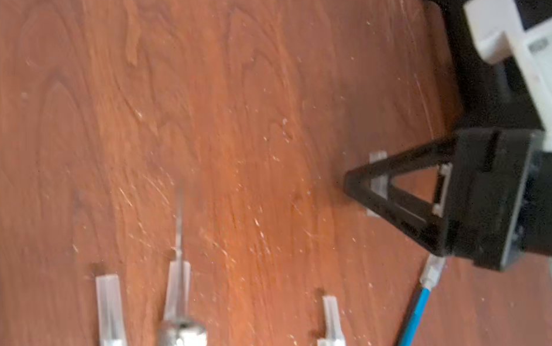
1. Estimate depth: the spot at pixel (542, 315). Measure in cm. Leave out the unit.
54.7
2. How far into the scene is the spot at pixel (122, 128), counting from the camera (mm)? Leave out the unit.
204
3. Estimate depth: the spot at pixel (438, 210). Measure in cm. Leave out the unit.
28.5
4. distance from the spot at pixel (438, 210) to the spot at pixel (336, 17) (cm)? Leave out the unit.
17.2
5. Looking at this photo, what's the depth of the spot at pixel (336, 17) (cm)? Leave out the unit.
36.9
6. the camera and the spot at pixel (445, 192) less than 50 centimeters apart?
yes
